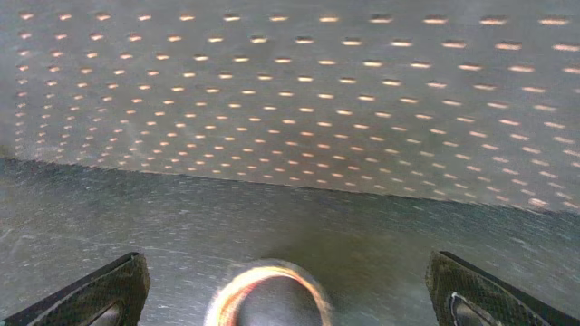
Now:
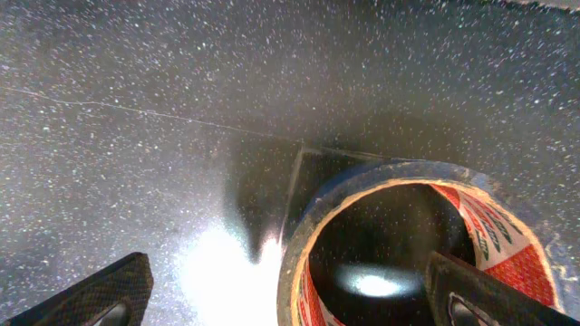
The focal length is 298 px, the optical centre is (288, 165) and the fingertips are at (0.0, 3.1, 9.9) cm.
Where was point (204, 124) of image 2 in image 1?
[178, 253]
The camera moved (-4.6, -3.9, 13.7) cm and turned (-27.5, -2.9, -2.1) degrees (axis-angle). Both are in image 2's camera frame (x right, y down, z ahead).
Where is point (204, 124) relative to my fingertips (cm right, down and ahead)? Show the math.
Match in image 1: (178, 253)
Lens distortion: small
Corrected for the turn = (178, 253) rotated by (27.5, 2.9, 2.1) degrees = (197, 103)
Parallax in y = 103 − 124 = -21 px
Pixels from centre = 103 − 165 = -62 px
Depth = (focal length × move down − pixels from centre × move ahead) ÷ parallax = (298 × (-3.9) − (-62) × 13.7) ÷ (-21) = (-1162.2 − (-849.4)) ÷ (-21) = -312.8 ÷ (-21) = 14.9 cm
Right of the camera = (x − centre x) × depth ÷ focal length = (204 − 288) × 14.9 ÷ 298 = -4.2 cm
Down from the camera = (y − centre y) × depth ÷ focal length = (124 − 165) × 14.9 ÷ 298 = -2.0 cm
From the fingertips = (right, down, depth) − fingertips = (-4.2, -2.0, 14.9) − (0.0, 3.1, 9.9) = (-4.2, -5.1, 5.0) cm
Between the fingers? no
